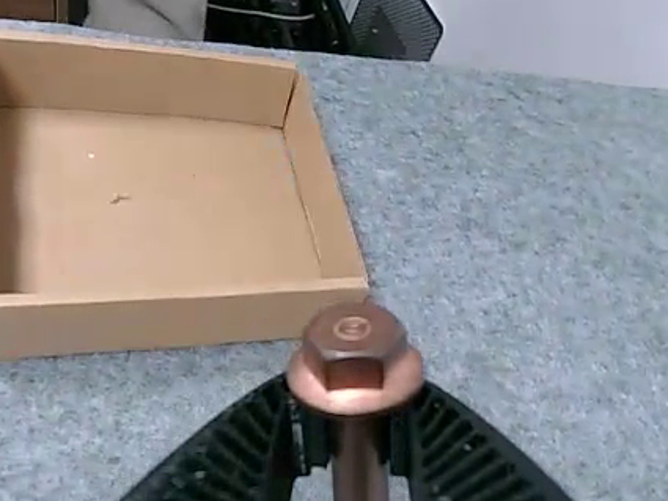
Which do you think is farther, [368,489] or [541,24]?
[541,24]

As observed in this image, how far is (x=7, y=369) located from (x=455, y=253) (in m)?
0.23

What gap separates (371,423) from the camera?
11.8 centimetres

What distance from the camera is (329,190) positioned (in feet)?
1.18

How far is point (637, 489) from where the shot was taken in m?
0.33

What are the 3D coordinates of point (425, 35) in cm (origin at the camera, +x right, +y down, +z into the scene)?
(14.2, -33.6, 111.6)

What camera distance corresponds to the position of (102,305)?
0.28m

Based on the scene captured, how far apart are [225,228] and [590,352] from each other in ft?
0.68

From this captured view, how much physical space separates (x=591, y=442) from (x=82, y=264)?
25.8 centimetres

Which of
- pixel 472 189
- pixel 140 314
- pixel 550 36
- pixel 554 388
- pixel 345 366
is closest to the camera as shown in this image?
pixel 345 366

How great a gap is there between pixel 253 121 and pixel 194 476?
1.088 ft

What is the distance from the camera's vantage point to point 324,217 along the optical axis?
362 millimetres

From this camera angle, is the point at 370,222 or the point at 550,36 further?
the point at 550,36

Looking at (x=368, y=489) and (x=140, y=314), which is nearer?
(x=368, y=489)

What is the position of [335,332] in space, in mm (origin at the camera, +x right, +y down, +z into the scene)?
(0, 14, 120)

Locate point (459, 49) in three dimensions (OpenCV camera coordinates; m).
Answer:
(0.184, -0.294, 1.044)

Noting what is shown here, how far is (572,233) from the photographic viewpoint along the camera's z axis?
0.44 m

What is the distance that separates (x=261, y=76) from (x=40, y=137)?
0.12 metres

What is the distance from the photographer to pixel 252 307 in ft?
0.99

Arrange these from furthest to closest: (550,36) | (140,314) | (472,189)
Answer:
(550,36), (472,189), (140,314)

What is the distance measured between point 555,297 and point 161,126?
0.24 metres

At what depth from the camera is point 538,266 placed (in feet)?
1.36

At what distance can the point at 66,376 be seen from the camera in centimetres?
30.8
